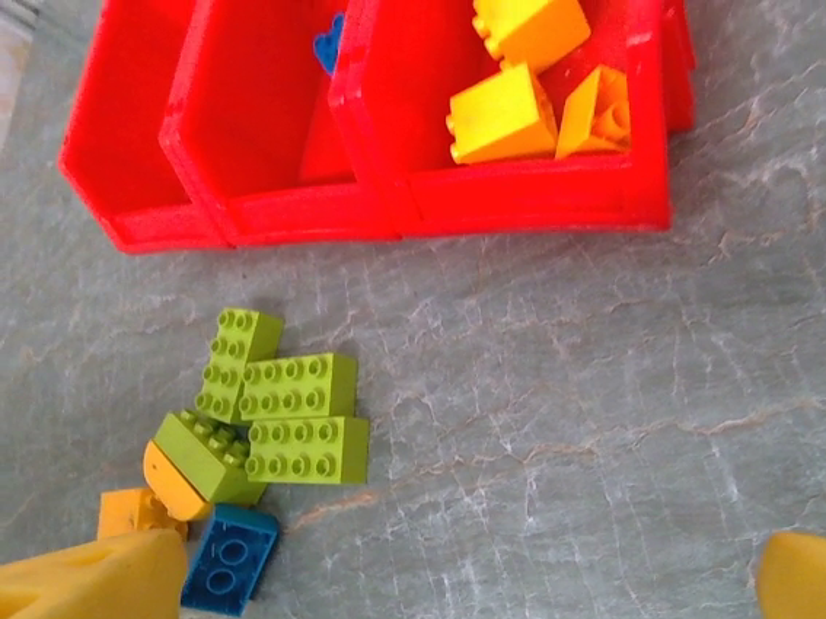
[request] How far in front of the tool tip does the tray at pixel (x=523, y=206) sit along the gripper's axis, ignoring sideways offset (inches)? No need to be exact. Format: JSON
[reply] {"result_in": 6}
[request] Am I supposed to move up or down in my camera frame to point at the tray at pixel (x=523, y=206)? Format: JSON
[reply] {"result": "up"}
